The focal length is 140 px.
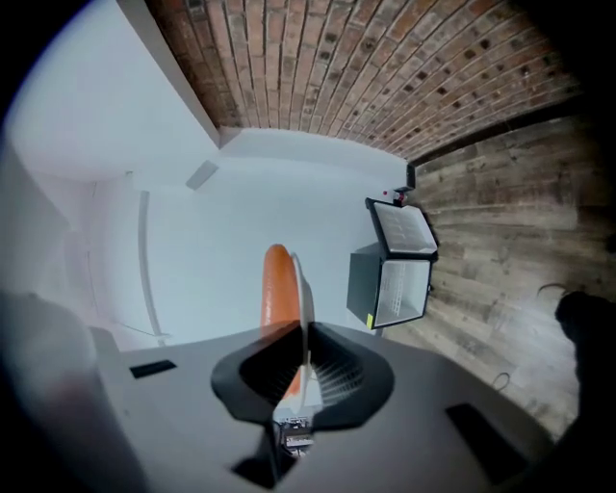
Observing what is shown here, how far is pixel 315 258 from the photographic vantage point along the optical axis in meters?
1.015

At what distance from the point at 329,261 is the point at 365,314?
428mm

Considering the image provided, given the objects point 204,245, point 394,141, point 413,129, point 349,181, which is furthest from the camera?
point 349,181

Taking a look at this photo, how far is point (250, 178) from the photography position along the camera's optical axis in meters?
0.889

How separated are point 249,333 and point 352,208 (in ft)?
3.478

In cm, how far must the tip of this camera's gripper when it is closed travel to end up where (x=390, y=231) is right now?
80.9

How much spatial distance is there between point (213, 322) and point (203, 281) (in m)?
0.338

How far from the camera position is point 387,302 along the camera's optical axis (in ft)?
3.017

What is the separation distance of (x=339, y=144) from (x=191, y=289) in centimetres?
145.1

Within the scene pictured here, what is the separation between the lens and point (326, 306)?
1071 mm

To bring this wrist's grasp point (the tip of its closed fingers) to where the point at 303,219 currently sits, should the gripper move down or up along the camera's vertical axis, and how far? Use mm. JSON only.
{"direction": "up", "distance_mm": 240}

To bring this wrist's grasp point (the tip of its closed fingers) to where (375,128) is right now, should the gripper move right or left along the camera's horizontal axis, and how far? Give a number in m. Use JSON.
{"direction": "right", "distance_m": 0.380}

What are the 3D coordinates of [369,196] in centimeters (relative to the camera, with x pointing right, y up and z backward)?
(45.9, 37.9, -103.1)

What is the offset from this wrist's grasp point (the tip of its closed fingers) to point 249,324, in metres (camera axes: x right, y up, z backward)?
(-0.444, -0.538, -0.879)

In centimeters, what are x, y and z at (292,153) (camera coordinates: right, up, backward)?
(-10.1, 55.5, -77.7)

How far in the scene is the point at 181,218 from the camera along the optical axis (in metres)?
0.829

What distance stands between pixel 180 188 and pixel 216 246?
0.524 m

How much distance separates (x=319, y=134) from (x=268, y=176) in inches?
16.88

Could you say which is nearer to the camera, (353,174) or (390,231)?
(390,231)

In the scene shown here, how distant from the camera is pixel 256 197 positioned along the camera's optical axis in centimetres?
90.9

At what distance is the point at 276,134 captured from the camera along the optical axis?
0.741m

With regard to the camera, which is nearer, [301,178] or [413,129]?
[413,129]

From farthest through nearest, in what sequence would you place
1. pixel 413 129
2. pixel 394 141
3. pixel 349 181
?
pixel 349 181, pixel 394 141, pixel 413 129

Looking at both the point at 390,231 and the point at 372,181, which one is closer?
the point at 390,231

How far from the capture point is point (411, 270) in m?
0.915

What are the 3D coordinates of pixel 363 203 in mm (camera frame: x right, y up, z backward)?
(408, 322, -1029)

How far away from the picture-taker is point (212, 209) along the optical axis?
86.6 centimetres
